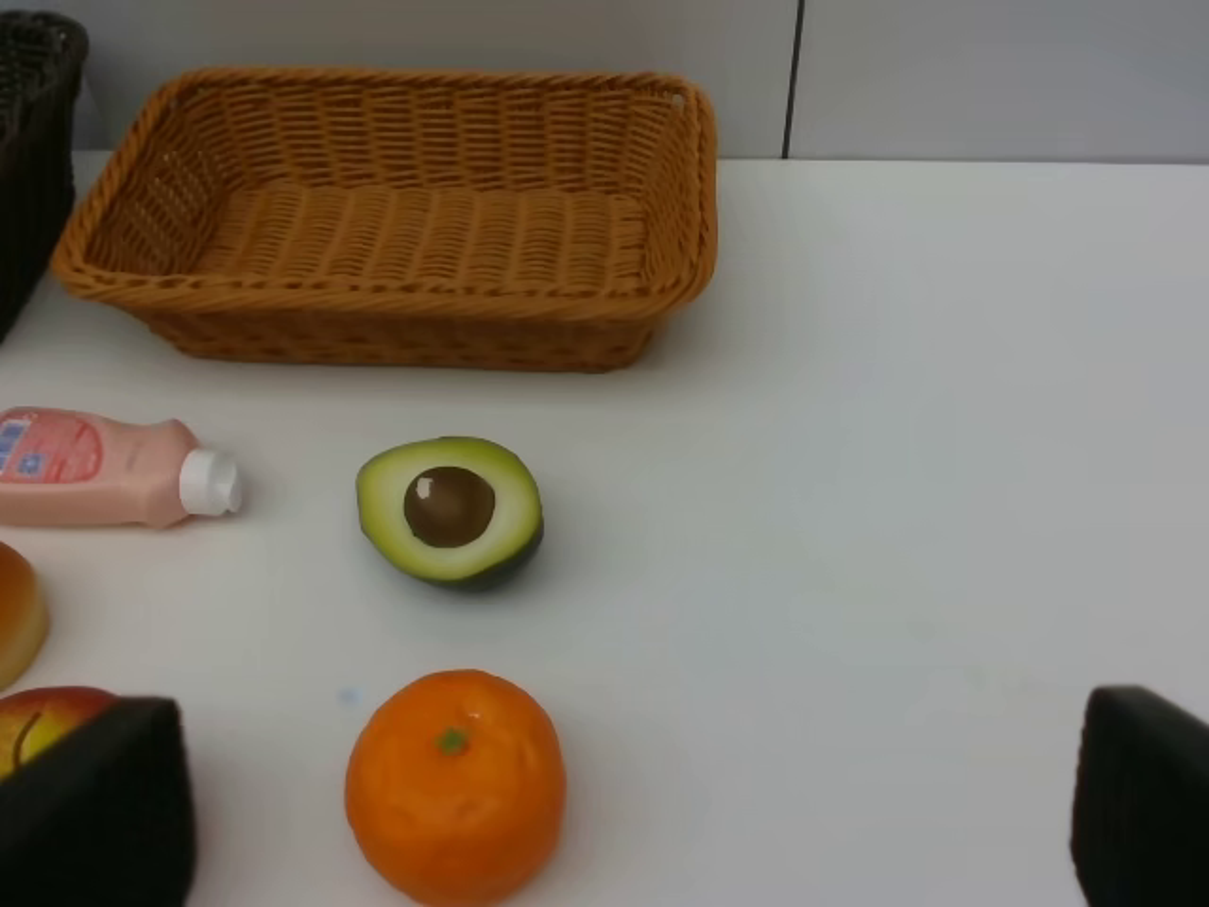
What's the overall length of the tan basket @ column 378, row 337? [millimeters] 294 millimeters, roughly.
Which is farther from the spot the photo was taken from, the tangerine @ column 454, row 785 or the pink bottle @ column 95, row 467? The pink bottle is deeper.
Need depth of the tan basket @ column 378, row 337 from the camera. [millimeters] The depth is 520 millimeters.
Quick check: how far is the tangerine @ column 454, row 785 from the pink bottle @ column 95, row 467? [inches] That's roughly 9.0 inches.
